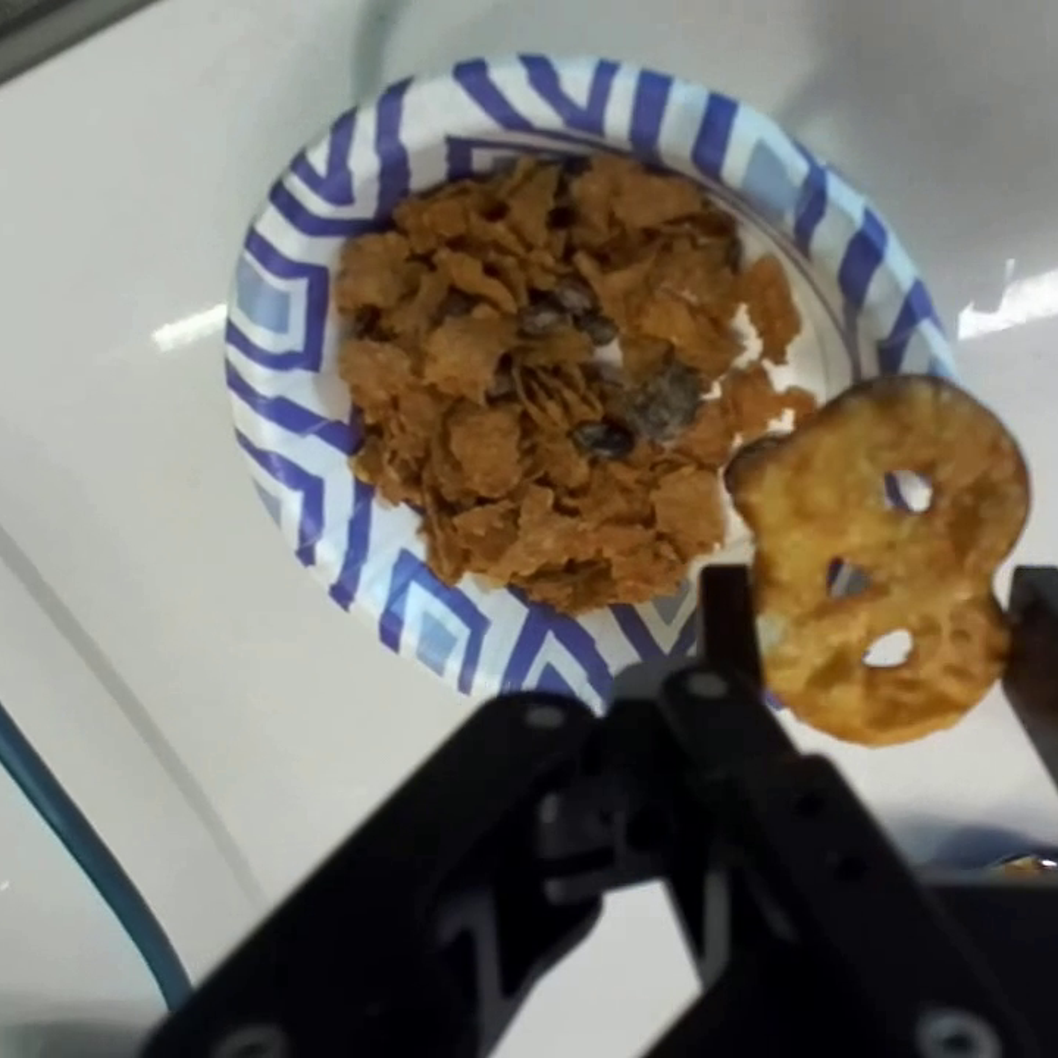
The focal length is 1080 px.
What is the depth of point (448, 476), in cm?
24.8
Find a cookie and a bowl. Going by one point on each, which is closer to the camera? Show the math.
Cookie: pixel (885, 542), depth ~ 15.8 cm
Bowl: pixel (282, 296), depth ~ 21.0 cm
Depths: 15.8 < 21.0
Closer to the camera: cookie
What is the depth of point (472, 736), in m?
0.12
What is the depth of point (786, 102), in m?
0.21
